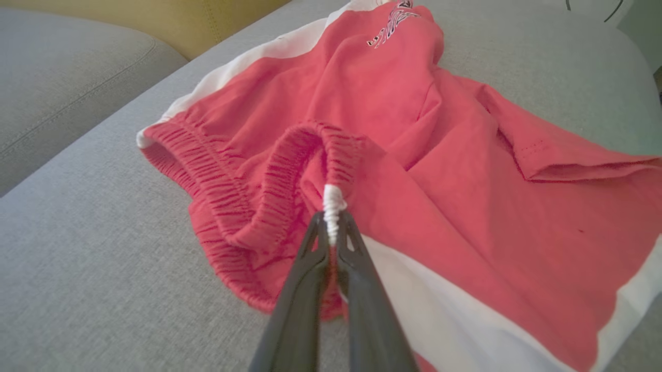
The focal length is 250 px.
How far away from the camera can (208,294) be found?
11.8 centimetres

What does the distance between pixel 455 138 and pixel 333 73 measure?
0.309 ft

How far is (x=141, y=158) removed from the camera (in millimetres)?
174

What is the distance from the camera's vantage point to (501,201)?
5.20 inches

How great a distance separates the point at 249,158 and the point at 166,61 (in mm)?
417

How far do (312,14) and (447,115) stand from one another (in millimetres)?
282

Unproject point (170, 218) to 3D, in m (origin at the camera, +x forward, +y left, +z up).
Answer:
(0.142, 0.091, -0.012)

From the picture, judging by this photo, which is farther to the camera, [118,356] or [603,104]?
[603,104]

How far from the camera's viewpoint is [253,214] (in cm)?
12.0

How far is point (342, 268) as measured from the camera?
7.8 cm

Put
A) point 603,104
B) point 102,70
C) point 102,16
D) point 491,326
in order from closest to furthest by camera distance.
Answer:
point 491,326
point 603,104
point 102,70
point 102,16

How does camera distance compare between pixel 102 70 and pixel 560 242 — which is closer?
pixel 560 242

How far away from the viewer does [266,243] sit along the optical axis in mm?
111

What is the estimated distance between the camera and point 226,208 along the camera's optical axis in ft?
0.39

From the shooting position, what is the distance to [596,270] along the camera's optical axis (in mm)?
118

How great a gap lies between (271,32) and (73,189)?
25.4cm

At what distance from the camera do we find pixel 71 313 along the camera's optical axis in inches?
4.55

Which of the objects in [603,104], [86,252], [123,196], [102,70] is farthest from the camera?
[102,70]

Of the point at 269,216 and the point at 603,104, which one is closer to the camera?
the point at 269,216

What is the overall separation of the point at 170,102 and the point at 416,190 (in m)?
0.22

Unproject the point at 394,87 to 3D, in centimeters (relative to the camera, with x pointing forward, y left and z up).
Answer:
(15.8, -4.0, 6.9)

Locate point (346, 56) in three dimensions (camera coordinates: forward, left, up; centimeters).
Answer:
(18.8, -1.2, 10.7)

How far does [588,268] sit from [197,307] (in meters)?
0.19
